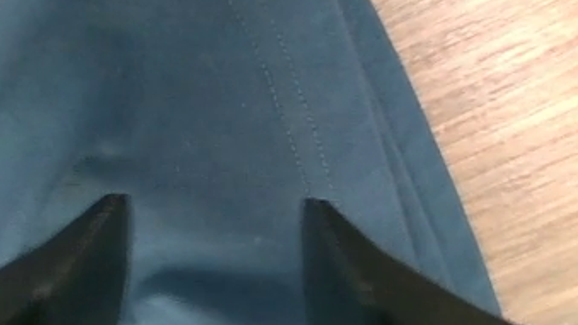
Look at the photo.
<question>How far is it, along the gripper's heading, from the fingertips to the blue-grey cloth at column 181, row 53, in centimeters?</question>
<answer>Approx. 3.2 centimeters.</answer>
